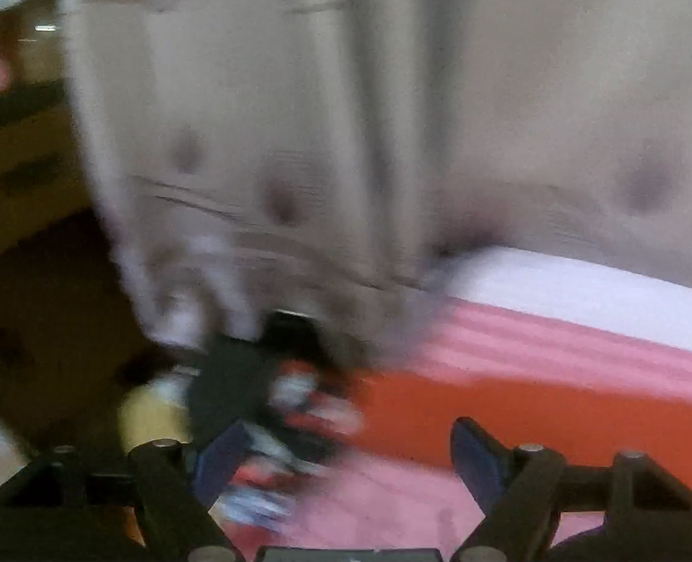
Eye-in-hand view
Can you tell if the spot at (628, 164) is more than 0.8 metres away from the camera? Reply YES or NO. NO
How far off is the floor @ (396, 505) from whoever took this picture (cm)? approx. 20.7 centimetres
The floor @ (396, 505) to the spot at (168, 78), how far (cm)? approx. 58.6 centimetres
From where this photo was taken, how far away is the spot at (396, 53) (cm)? approx. 35.6 centimetres
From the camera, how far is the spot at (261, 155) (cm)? approx. 54.5 centimetres
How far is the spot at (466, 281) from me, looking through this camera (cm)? approx. 39.1 centimetres
